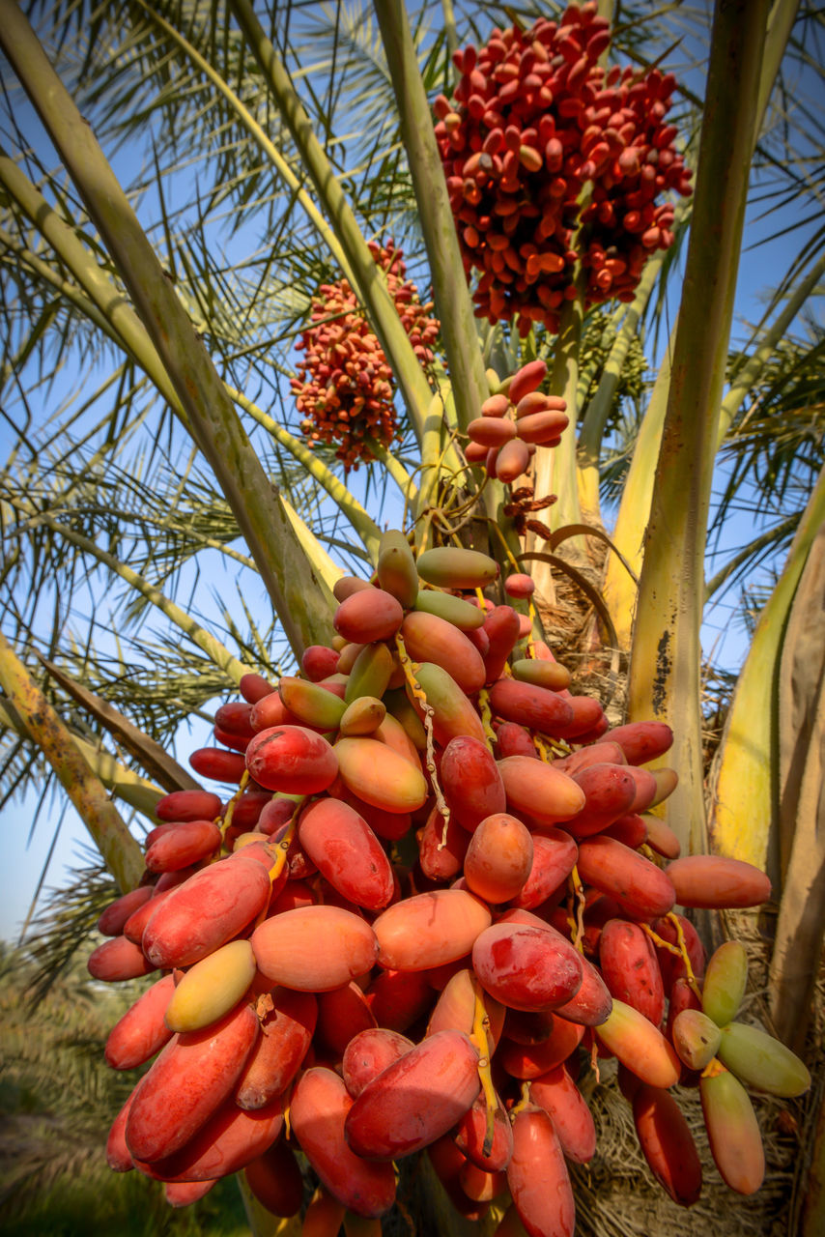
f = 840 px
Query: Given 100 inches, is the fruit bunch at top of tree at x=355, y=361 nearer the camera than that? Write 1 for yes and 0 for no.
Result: 1
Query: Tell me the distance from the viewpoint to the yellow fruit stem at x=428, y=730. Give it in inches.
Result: 13.4 inches.
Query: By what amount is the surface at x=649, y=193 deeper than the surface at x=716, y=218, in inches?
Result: 19.1 inches.
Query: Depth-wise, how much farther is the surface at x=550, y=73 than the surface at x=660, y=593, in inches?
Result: 13.7 inches.
